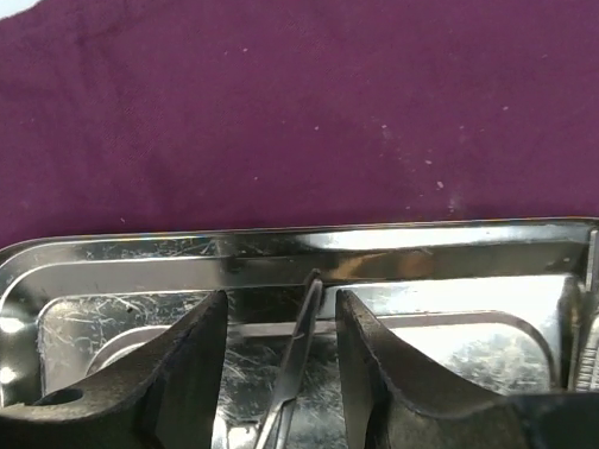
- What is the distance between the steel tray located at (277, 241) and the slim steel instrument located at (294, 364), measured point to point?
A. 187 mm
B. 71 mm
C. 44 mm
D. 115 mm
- C. 44 mm
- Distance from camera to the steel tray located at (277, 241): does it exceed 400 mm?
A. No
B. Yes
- A. No
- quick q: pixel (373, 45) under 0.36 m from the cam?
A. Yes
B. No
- A. Yes
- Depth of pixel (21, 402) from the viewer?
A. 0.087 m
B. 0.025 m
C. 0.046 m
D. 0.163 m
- D. 0.163 m
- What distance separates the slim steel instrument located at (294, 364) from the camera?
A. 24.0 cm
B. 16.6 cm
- B. 16.6 cm
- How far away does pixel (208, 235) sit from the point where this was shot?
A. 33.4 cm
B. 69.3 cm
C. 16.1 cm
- C. 16.1 cm
